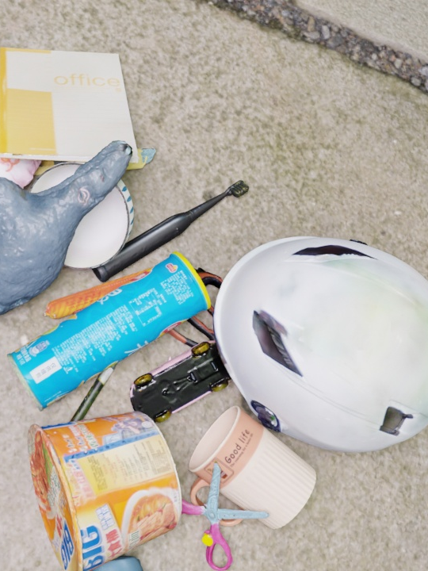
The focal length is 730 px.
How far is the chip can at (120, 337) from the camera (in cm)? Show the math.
Edges: (22, 380), (198, 274)
Physical size across the line of sight ≈ 21.5 cm
Size in pixels = √((198 − 22)² + (380 − 274)²) = 205 px
Depth = focal length × physical size ÷ size in pixels = 730 × 21.5 ÷ 205 = 76.6 cm
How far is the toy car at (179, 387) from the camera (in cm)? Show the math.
Edges: (132, 408), (221, 360)
Physical size across the line of sight ≈ 11.0 cm
Size in pixels = √((221 − 132)² + (408 − 360)²) = 101 px
Depth = focal length × physical size ÷ size in pixels = 730 × 11.0 ÷ 101 = 79.5 cm
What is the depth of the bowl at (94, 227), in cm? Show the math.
Edges: (61, 162), (107, 261)
Physical size across the line of sight ≈ 11.9 cm
Size in pixels = √((107 − 61)² + (261 − 162)²) = 109 px
Depth = focal length × physical size ÷ size in pixels = 730 × 11.9 ÷ 109 = 79.7 cm
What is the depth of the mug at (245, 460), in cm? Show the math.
Edges: (199, 440), (295, 517)
Physical size across the line of sight ≈ 12.9 cm
Size in pixels = √((295 − 199)² + (517 − 440)²) = 123 px
Depth = focal length × physical size ÷ size in pixels = 730 × 12.9 ÷ 123 = 76.6 cm
